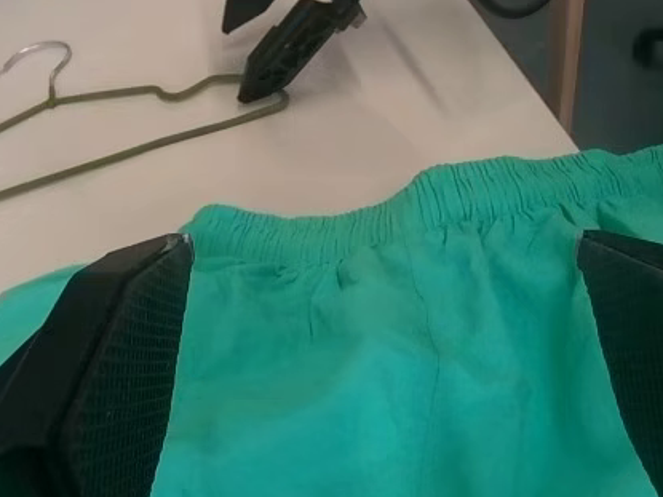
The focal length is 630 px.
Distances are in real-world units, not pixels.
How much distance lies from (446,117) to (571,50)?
499 mm

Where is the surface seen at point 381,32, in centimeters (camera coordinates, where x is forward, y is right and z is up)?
(38.0, 3.1, 13.4)

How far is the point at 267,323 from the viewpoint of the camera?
0.700 ft

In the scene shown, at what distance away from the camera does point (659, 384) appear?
8.1 cm

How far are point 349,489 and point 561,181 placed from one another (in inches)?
5.22

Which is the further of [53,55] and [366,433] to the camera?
[53,55]

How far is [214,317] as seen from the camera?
0.710 feet

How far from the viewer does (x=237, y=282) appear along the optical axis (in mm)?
228

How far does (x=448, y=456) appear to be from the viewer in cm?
17.0

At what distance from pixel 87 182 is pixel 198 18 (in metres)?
0.168

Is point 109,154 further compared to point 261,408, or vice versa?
point 109,154

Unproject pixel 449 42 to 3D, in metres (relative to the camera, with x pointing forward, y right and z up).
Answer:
(0.361, 0.069, 0.121)

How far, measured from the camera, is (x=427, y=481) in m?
0.167

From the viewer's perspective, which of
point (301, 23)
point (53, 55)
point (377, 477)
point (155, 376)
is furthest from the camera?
point (53, 55)

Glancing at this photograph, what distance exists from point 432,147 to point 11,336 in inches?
7.75

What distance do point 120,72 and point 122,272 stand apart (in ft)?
1.200

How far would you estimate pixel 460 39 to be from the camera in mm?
360

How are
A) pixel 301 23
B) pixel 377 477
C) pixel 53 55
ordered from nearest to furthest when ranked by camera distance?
pixel 377 477 < pixel 301 23 < pixel 53 55

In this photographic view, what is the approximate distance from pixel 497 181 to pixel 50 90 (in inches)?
12.55

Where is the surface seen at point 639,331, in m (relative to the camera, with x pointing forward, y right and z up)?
(0.086, 0.042, -0.011)

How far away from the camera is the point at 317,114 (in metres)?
0.338

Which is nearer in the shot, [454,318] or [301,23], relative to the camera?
[454,318]

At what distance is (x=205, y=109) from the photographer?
1.185 feet
